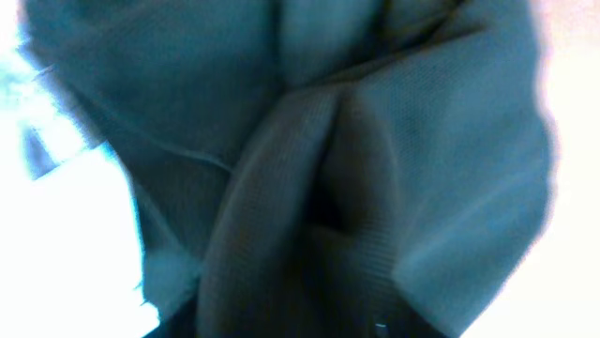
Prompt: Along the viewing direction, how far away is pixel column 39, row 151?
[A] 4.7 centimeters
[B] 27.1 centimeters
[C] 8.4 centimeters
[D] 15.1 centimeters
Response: [D] 15.1 centimeters

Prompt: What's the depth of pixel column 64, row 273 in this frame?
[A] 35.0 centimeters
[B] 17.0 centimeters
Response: [B] 17.0 centimeters

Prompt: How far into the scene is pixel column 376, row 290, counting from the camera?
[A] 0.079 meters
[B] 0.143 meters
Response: [A] 0.079 meters

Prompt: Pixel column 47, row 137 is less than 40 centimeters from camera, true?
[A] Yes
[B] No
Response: [A] Yes

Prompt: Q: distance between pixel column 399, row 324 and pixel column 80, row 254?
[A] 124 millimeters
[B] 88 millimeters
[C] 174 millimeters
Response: [C] 174 millimeters

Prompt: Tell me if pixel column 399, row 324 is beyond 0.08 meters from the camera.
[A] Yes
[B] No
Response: [B] No

